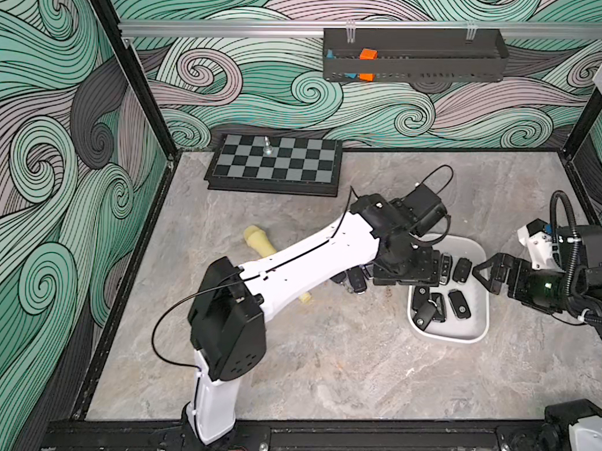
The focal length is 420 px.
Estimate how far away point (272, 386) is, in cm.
82.5
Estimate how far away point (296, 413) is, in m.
0.791
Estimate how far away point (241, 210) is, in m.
1.100
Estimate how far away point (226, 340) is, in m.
0.467
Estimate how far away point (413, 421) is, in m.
0.784
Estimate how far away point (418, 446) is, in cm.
76.7
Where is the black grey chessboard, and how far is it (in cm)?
(271, 164), 115.4 cm
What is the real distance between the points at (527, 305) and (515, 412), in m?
0.260
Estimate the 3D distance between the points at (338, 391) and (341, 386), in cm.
1.0
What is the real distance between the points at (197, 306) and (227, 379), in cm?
9.5
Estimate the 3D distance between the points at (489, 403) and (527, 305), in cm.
25.6
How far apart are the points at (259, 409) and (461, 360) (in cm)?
41.0
